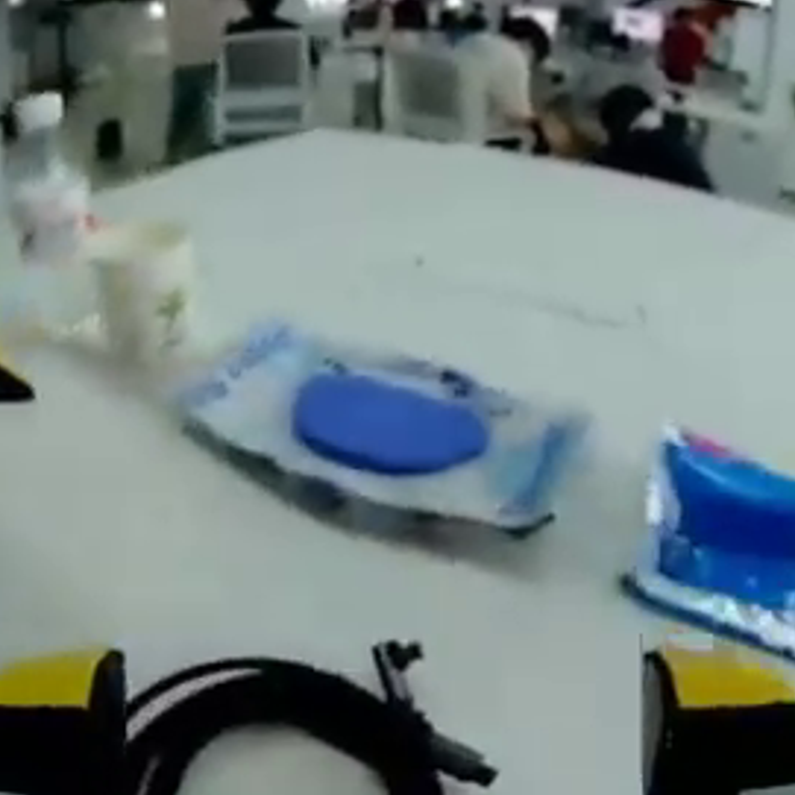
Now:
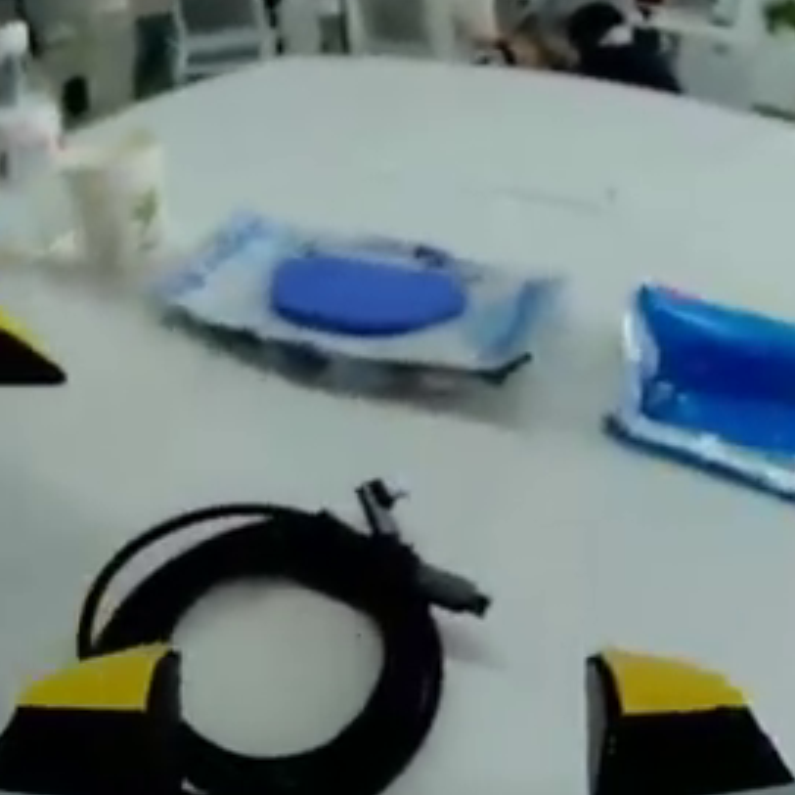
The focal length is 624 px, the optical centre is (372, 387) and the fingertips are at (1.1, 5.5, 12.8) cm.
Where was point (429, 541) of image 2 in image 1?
[440, 712]
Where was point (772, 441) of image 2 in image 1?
[785, 601]
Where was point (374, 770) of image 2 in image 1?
out of view
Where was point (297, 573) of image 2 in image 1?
[307, 724]
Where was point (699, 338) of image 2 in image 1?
[721, 496]
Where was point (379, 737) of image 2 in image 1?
out of view
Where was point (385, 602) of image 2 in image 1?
[393, 763]
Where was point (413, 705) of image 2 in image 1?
out of view
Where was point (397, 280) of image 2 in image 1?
[421, 410]
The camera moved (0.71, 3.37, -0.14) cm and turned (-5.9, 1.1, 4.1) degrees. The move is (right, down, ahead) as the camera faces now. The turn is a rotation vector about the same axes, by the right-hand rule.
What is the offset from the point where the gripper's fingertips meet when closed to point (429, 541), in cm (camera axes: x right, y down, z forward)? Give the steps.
Same point in image 1: (440, 712)
Lens distortion: too large to triangulate
Depth by eye ≈ 21.1 cm
Right of the camera ≈ 2.0 cm
Down from the camera ≈ 5.4 cm
Offset = (right, down, depth) - fingertips = (2.0, 5.4, 21.1) - (1.1, 5.5, 12.8) = (0.9, -0.1, 8.3) cm
Would the fingertips close on that exact spot? no
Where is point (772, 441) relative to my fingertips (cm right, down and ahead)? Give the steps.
Same point in image 1: (785, 601)
Lens distortion: too large to triangulate
Depth by eye ≈ 22.8 cm
Right of the camera ≈ 17.3 cm
Down from the camera ≈ 2.4 cm
Offset = (right, down, depth) - fingertips = (17.3, 2.4, 22.8) - (1.1, 5.5, 12.8) = (16.2, -3.1, 10.0) cm
Would the fingertips close on that exact spot? no
